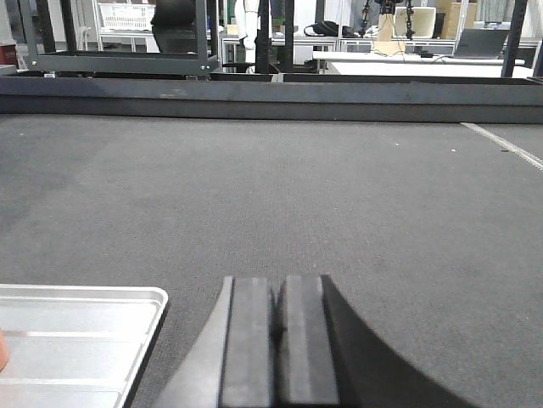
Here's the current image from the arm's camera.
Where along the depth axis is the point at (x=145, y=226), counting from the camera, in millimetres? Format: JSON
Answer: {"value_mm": 469}
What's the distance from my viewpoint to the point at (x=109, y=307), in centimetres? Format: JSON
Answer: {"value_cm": 33.3}
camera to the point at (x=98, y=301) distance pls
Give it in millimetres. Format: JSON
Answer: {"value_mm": 340}
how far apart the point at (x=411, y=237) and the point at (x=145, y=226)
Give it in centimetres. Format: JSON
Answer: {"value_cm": 29.5}
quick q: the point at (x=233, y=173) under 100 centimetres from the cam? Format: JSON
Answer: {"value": true}
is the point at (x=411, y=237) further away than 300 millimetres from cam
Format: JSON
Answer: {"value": true}
